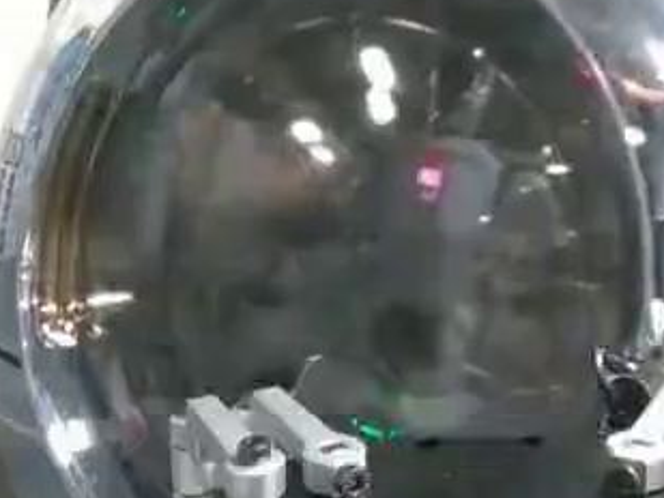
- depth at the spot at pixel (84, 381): 53.1 cm
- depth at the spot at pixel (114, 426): 52.6 cm
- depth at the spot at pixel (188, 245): 55.1 cm
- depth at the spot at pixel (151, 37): 50.6 cm
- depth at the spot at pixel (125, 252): 55.2 cm
